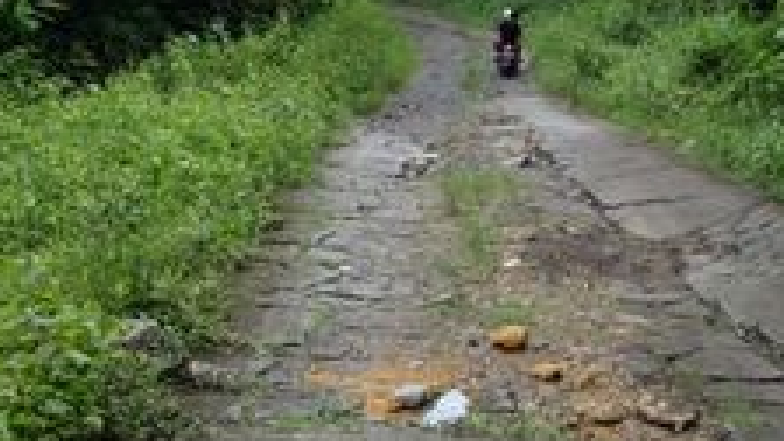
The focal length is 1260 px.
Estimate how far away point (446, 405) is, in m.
4.488
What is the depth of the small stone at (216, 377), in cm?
468.8
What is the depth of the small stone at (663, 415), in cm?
454.7
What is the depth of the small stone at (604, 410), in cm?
458.2
